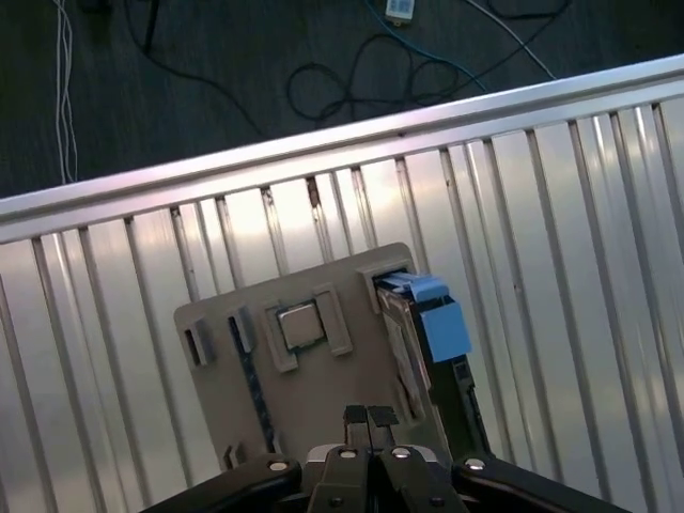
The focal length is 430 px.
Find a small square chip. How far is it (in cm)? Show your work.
Location: (300, 324)
Opposite edges: (282, 332), (319, 319)
Apparent size = sqrt((319 - 282)^2 + (332 - 319)^2) = 39 px
Actual size: about 3.2 cm
Distance from the camera = focal length * actual size / apparent size = 430 * 3.2 / 39 = 35.3 cm
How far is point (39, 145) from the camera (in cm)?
117.9
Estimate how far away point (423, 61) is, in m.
1.21
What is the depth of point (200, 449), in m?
0.36
